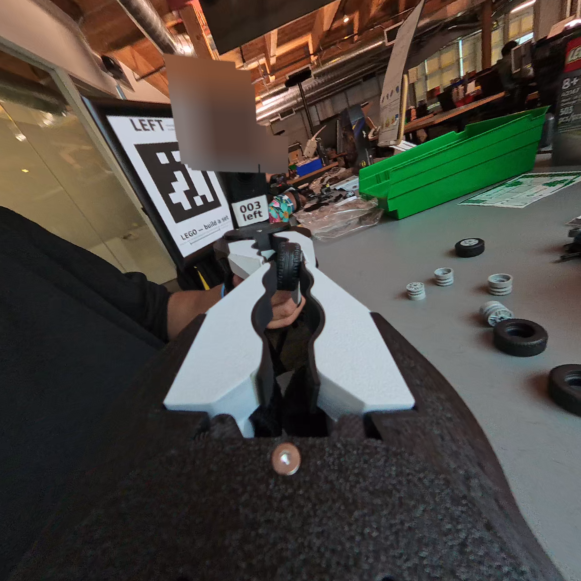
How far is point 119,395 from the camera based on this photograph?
0.801 ft

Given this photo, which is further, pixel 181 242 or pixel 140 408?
pixel 181 242

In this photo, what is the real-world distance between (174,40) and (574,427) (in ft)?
15.264

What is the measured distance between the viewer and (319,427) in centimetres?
19.9

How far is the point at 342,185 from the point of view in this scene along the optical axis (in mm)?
1226

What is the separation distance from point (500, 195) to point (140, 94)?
5285 mm

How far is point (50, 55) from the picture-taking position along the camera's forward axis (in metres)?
2.218

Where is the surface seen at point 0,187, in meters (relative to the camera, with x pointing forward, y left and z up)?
(1.970, 2.342, 0.835)

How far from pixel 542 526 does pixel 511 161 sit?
1.916 feet

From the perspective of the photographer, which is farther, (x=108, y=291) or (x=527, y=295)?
(x=108, y=291)

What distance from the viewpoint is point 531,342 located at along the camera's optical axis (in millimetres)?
171

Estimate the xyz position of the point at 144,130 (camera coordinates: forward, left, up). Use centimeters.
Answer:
(46.3, 27.7, 30.3)

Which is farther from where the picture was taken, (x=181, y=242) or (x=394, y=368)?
(x=181, y=242)

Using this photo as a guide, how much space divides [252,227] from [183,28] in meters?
5.192

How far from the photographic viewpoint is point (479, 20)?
16.218 feet

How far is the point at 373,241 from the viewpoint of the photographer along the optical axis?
46.8cm

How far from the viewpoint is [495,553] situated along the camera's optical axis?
0.038 metres
